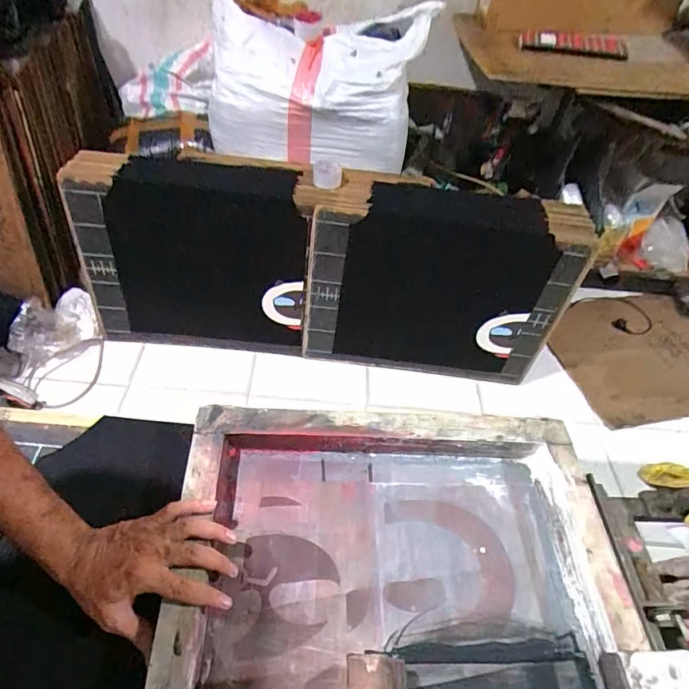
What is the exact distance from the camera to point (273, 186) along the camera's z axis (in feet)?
4.387

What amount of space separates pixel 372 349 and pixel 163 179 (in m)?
0.878

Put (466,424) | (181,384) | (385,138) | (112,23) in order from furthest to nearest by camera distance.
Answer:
1. (112,23)
2. (181,384)
3. (385,138)
4. (466,424)

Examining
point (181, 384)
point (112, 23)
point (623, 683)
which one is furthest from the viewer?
point (112, 23)

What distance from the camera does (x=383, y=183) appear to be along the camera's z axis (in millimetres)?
1408

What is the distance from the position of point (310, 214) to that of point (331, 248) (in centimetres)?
12.8

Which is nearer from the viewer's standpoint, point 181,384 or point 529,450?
point 529,450

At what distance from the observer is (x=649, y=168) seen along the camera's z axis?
1.787 metres

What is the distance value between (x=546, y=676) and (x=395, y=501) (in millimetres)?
221

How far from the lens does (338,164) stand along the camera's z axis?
57.07 inches

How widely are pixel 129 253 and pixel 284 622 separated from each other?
4.268 ft

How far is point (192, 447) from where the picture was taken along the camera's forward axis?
536mm

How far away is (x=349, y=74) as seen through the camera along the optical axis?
4.207ft

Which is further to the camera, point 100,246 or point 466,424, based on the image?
point 100,246

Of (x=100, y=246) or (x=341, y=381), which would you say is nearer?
(x=100, y=246)

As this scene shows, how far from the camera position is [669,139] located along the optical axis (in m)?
1.611

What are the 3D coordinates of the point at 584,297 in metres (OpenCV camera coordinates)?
(1.126, -0.218, 2.214)

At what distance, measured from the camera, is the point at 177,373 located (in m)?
1.646

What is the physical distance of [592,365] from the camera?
1850 millimetres

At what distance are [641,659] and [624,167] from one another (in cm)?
181.3

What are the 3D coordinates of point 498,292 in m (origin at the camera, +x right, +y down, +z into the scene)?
(0.489, -0.166, 1.489)

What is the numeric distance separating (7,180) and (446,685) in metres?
1.639

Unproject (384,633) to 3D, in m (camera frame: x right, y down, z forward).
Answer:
(0.041, 0.297, 0.469)
